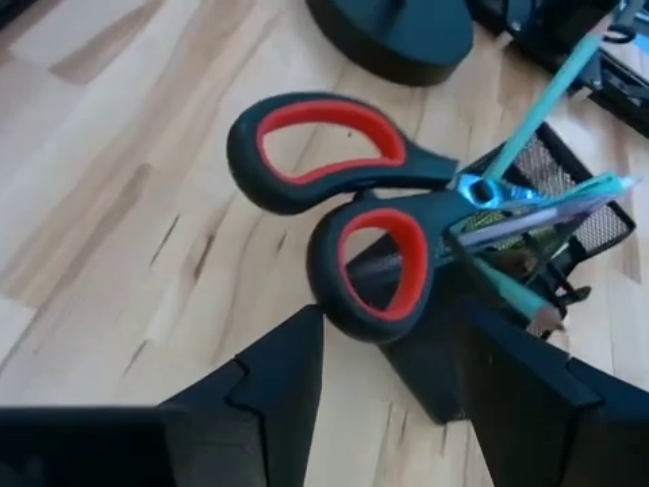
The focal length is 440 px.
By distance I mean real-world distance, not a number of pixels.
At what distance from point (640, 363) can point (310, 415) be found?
0.34 meters

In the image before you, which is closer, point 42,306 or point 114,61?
point 42,306

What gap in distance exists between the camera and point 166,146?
248 millimetres

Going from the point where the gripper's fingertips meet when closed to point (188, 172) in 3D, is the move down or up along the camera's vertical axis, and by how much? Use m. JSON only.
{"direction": "up", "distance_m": 0.059}

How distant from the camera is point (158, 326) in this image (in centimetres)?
20.9

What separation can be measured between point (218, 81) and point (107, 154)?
0.09 meters

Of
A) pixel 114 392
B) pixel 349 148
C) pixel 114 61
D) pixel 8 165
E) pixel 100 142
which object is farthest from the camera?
pixel 349 148

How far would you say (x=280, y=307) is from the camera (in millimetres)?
234

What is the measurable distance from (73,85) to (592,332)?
37.4 cm

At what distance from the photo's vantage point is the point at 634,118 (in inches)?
18.12

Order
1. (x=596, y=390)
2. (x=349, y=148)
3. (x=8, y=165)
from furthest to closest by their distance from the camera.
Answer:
1. (x=349, y=148)
2. (x=8, y=165)
3. (x=596, y=390)

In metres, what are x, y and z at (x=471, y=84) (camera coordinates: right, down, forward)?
(0.131, -0.141, 0.382)

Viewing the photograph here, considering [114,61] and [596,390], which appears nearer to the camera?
[596,390]

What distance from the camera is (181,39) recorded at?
0.926 feet

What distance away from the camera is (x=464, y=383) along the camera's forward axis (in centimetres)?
9.4

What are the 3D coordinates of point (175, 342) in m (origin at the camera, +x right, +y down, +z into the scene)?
(-0.069, 0.047, 0.208)

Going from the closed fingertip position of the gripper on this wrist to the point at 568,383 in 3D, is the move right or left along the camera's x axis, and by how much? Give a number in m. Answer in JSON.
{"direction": "right", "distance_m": 0.019}

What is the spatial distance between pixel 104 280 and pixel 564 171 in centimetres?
23.4

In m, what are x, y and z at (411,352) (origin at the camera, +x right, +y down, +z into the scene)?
(0.047, 0.058, 0.231)

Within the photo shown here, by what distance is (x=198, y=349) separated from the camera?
211mm

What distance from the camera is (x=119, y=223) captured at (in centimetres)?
22.2

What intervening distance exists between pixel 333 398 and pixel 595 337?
0.711 feet

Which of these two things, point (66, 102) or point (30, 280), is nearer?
point (30, 280)

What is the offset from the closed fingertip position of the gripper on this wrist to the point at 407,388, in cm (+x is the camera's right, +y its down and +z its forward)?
(3.0, 6.1, 13.3)

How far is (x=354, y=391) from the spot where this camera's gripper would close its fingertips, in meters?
0.13

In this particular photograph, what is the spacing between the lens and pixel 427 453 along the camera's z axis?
23.0cm

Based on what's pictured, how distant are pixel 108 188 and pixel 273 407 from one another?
20.0cm
